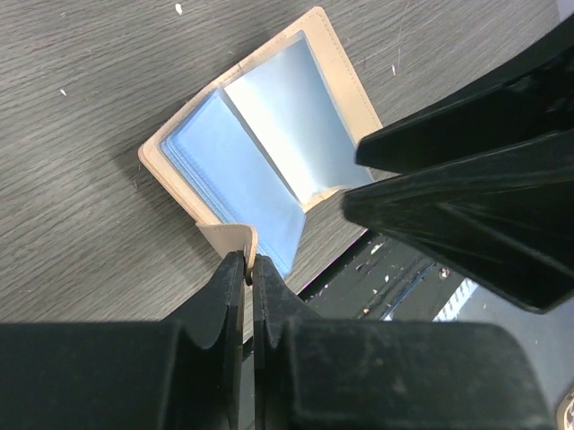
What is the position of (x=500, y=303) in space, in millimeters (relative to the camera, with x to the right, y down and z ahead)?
(230, 96, 438)

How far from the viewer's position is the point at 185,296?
214mm

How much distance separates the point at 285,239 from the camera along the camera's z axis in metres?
0.22

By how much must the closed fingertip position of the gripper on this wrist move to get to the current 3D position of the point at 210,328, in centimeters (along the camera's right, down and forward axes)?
(0.1, 0.4, -7.0)

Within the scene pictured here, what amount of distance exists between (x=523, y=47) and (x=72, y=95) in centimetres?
49.0

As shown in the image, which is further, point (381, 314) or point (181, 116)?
point (381, 314)

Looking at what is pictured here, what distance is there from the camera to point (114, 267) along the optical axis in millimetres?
190

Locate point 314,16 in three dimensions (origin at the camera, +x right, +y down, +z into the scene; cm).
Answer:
(1.5, -11.2, 22.0)

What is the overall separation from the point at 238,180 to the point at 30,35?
4.60 inches

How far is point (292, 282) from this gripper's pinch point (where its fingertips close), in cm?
11.9

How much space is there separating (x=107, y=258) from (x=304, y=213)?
120 millimetres

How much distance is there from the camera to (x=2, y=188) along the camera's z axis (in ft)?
0.52

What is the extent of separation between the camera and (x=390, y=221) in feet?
0.50

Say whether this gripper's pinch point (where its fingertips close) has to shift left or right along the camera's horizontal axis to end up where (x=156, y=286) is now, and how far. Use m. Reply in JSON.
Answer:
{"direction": "left", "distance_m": 0.054}

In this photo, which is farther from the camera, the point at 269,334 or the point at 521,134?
the point at 521,134

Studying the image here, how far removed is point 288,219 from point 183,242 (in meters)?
0.06

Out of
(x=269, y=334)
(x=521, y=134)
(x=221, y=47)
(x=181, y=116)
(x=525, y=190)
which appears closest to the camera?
(x=269, y=334)

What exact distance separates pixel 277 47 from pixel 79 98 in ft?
0.37

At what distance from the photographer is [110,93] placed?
0.19m

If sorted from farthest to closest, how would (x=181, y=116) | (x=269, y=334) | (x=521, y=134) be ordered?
(x=181, y=116) → (x=521, y=134) → (x=269, y=334)

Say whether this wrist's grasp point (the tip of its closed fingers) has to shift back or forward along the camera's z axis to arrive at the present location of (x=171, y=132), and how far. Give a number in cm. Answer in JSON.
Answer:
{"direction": "forward", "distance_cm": 3.0}

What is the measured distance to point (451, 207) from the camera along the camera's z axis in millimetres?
139

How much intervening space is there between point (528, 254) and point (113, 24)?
0.21m

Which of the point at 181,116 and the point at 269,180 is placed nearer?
the point at 181,116

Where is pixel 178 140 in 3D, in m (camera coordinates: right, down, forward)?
(-0.050, -0.034, 0.173)

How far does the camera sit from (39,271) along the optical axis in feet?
0.55

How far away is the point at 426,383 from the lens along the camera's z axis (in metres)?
0.03
